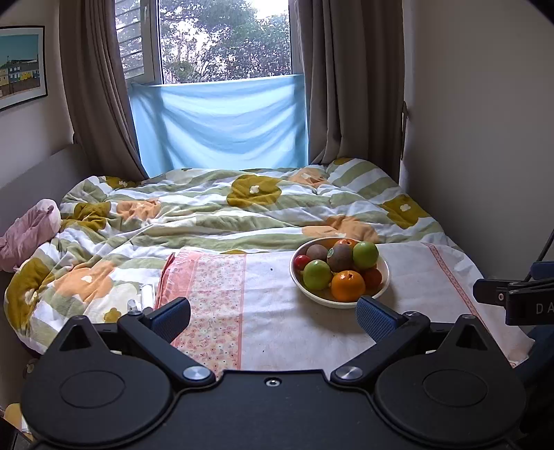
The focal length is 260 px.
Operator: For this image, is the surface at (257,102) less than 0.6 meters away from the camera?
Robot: No.
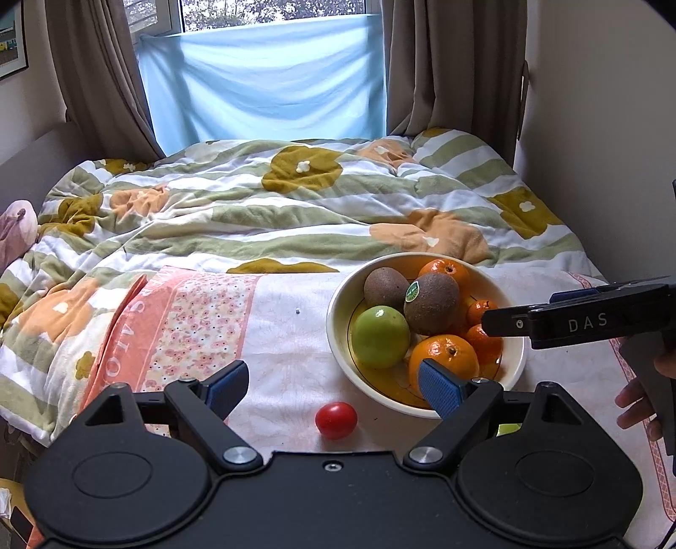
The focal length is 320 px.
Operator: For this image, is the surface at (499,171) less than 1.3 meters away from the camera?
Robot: Yes.
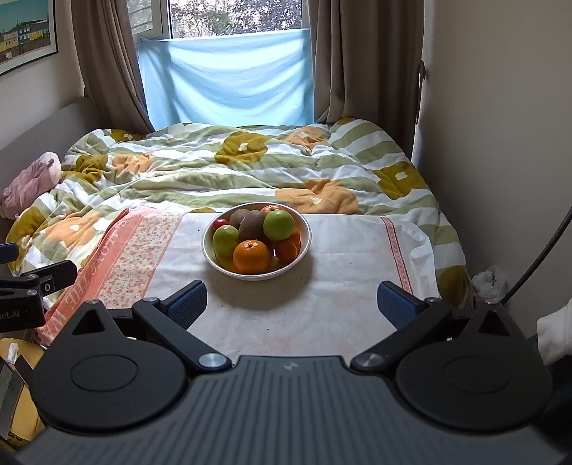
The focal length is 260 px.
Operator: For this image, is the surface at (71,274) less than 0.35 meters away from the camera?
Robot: Yes.
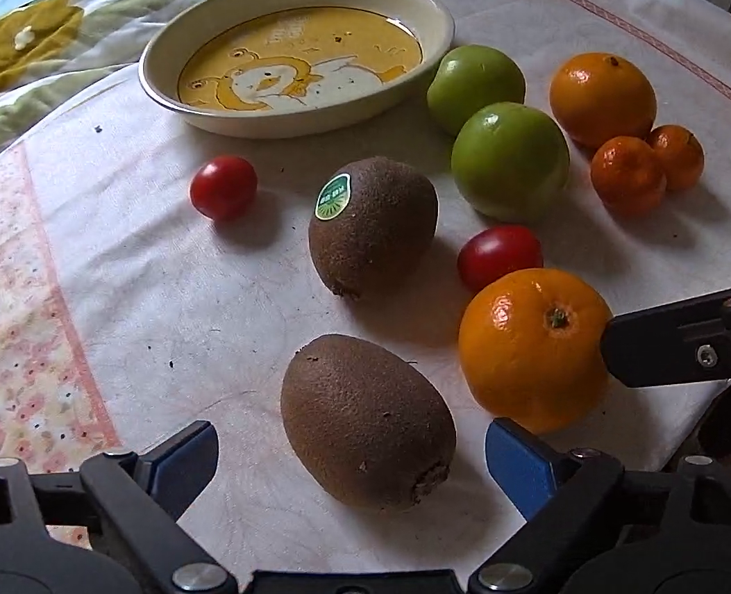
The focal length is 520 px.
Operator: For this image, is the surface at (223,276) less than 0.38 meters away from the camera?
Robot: Yes.
